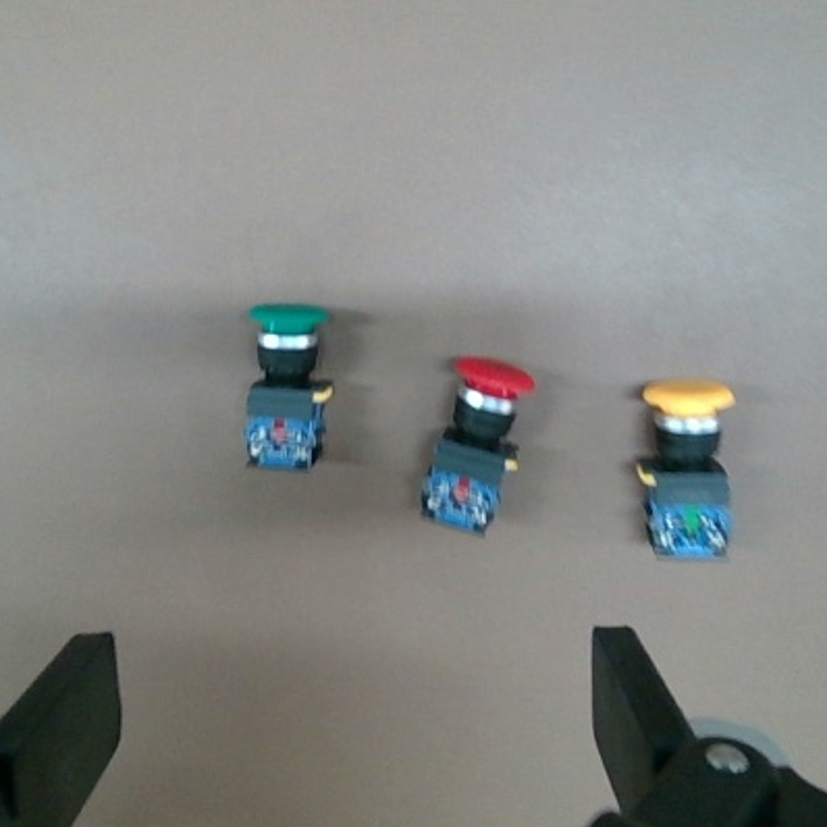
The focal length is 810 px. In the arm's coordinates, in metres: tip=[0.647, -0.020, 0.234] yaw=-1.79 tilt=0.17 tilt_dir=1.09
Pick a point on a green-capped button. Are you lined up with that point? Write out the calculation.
Green-capped button: pixel (281, 316)
Where the gripper would land: (454, 445)
Offset right in the picture ≈ -0.080 m
Offset up in the picture ≈ 0.060 m
Picture right, in the arm's axes = (cos(yaw), sin(yaw)) = (cos(-1.79), sin(-1.79)) = (-0.217, -0.976)
Picture up, in the arm's axes = (-sin(yaw), cos(yaw)) = (0.976, -0.217)
Move = offset right * picture right + offset up * picture up = -0.080 * (-0.217, -0.976) + 0.060 * (0.976, -0.217) = (0.076, 0.065) m
Goal = tip + move = (0.647, -0.020) + (0.076, 0.065) = (0.723, 0.045) m
Length of the move = sqrt(0.076^2 + 0.065^2) = 0.100 m
Lined up (within 0.02 m)? 0.100 >= 0.02, so no
